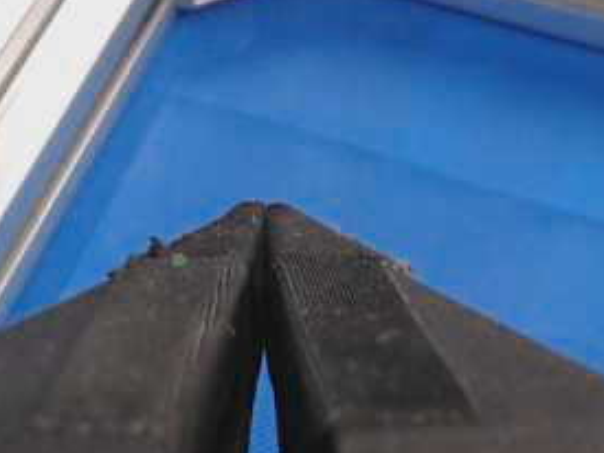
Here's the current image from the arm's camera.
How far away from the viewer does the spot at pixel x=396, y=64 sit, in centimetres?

Roughly 32.5 centimetres from the viewpoint.

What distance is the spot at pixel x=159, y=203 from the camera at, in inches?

Estimated at 11.5 inches.

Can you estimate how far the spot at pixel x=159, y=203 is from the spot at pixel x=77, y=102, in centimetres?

My estimate is 3.0 centimetres.

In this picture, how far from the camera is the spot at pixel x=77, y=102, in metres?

The depth is 0.275 metres.

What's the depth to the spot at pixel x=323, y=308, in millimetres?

The camera is 101 millimetres from the spot at pixel x=323, y=308.

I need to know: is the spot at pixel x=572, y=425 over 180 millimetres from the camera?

Nope.

